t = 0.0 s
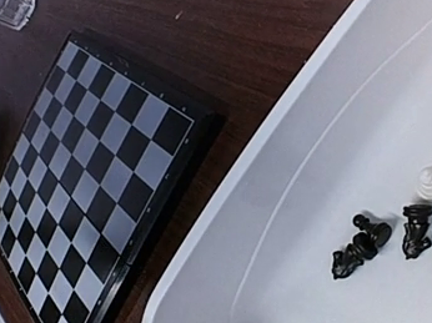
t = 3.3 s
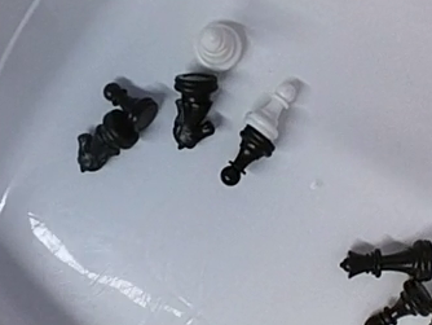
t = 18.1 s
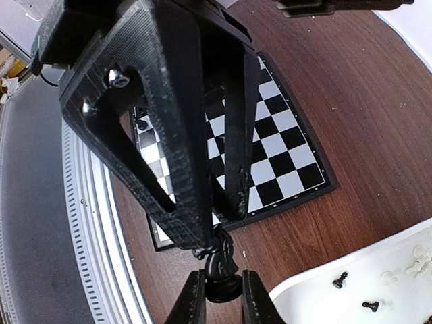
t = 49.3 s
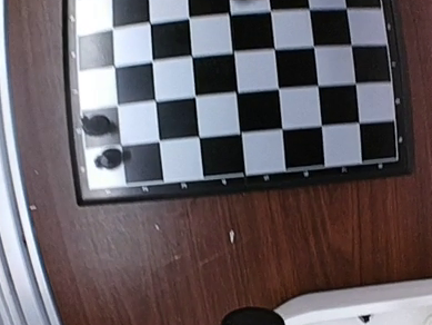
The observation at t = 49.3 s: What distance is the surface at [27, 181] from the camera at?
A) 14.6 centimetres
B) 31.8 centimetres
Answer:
B)
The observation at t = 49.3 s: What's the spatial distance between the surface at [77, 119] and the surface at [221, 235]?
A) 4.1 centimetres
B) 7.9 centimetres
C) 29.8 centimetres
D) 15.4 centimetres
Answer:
D)
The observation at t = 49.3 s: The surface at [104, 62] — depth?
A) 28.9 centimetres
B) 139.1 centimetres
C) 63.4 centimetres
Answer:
A)
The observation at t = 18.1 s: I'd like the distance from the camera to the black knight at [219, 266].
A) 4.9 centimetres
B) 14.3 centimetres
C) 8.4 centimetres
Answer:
C)
